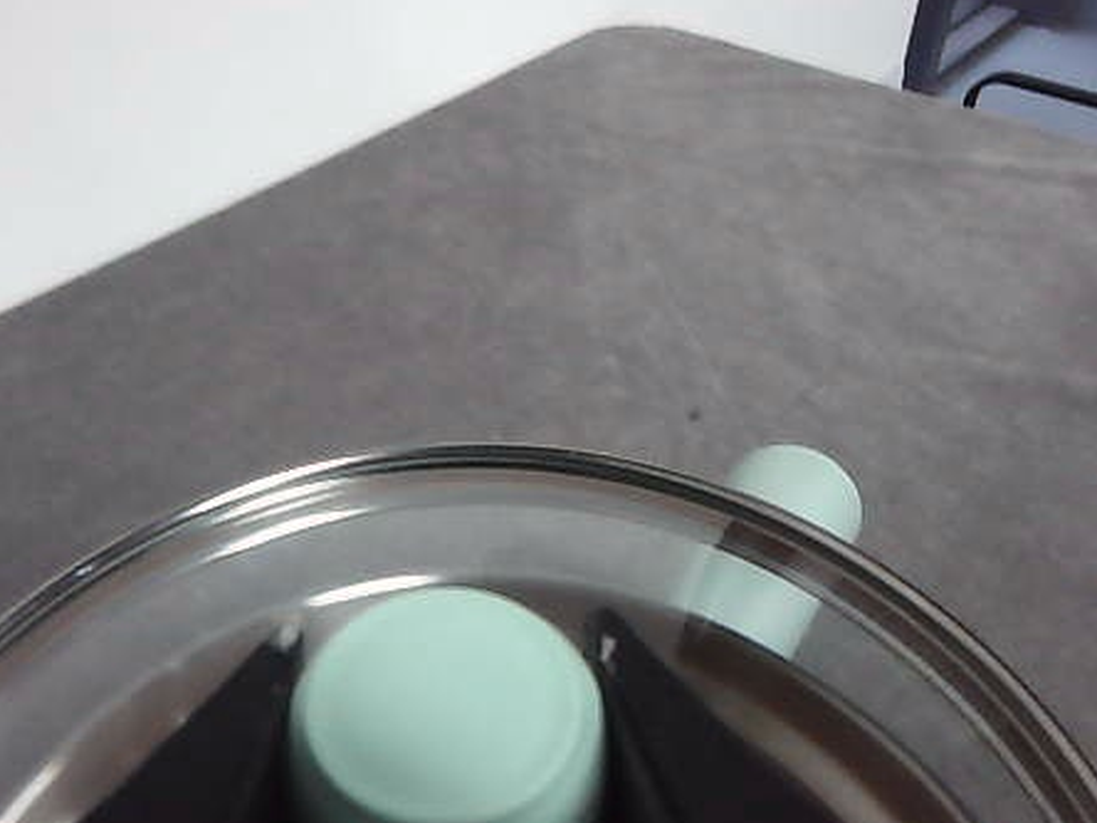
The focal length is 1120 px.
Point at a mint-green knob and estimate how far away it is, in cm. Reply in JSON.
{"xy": [445, 717], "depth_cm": 9.6}
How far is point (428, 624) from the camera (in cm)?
10.5
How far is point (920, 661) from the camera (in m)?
0.150
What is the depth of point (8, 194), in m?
0.505
